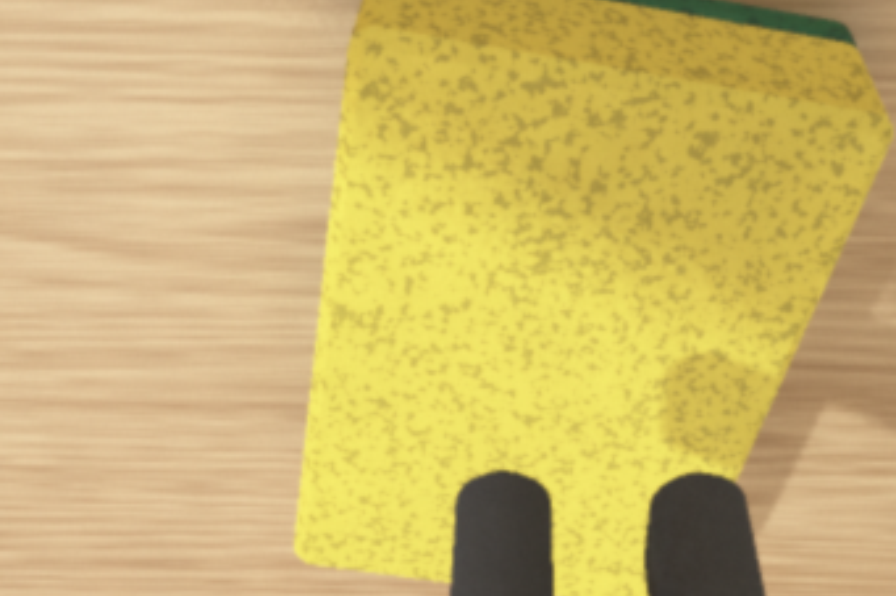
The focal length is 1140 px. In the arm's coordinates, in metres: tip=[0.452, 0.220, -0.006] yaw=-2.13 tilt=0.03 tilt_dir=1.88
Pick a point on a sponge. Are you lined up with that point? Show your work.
Sponge: at (566, 253)
Where the gripper would land: (590, 322)
Gap right in the picture ~ -0.004 m
Gap up in the picture ~ 0.013 m
Picture right, in the arm's axes = (cos(yaw), sin(yaw)) = (cos(-2.13), sin(-2.13)) = (-0.531, -0.848)
Picture up, in the arm's axes = (-sin(yaw), cos(yaw)) = (0.848, -0.531)
Move = gap right * picture right + gap up * picture up = -0.004 * (-0.531, -0.848) + 0.013 * (0.848, -0.531) = (0.013, -0.004) m
Goal = tip + move = (0.452, 0.220) + (0.013, -0.004) = (0.465, 0.216) m
Length of the move = sqrt(0.013**2 + (-0.004)**2) = 0.014 m
Lined up (within 0.02 m)? 0.014 < 0.02, so yes
